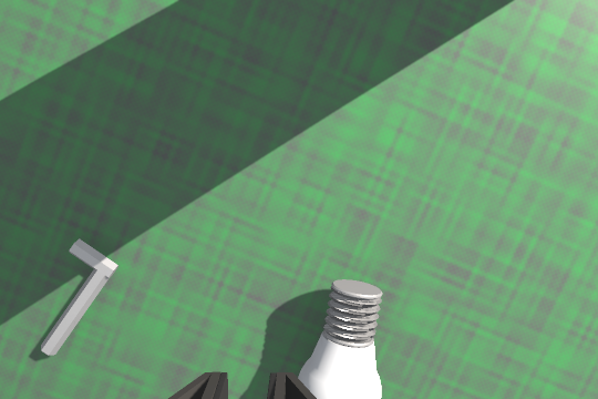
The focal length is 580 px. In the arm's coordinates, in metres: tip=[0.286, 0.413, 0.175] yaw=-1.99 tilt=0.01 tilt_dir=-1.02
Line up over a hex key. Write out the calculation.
Hex key: pixel (82, 296)
Spot straight below the gripper: (276, 244)
Offset right in the picture ≈ -0.098 m
Offset up in the picture ≈ -0.026 m
Picture right, in the arm's axes = (cos(yaw), sin(yaw)) = (cos(-1.99), sin(-1.99)) = (-0.407, -0.913)
Picture up, in the arm's axes = (-sin(yaw), cos(yaw)) = (0.913, -0.407)
Move = offset right × picture right + offset up × picture up = -0.098 × (-0.407, -0.913) + (-0.026) × (0.913, -0.407) = (0.016, 0.100) m
Goal = tip + move = (0.286, 0.413) + (0.016, 0.100) = (0.302, 0.513) m
Length of the move = √(0.016² + 0.100²) = 0.101 m
Already lined up (within 0.02 m)? 0.101 ≥ 0.02, so no
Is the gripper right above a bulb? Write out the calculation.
Bulb: pixel (347, 346)
Spot straight below the gripper: (276, 244)
Offset right in the picture ≈ 0.035 m
Offset up in the picture ≈ -0.041 m
Picture right, in the arm's axes = (cos(yaw), sin(yaw)) = (cos(-1.99), sin(-1.99)) = (-0.407, -0.913)
Picture up, in the arm's axes = (-sin(yaw), cos(yaw)) = (0.913, -0.407)
Move = offset right × picture right + offset up × picture up = 0.035 × (-0.407, -0.913) + (-0.041) × (0.913, -0.407) = (-0.052, -0.015) m
Goal = tip + move = (0.286, 0.413) + (-0.052, -0.015) = (0.234, 0.398) m
Length of the move = √((-0.052)² + (-0.015)²) = 0.054 m
Lined up (within 0.02 m)? 0.054 ≥ 0.02, so no
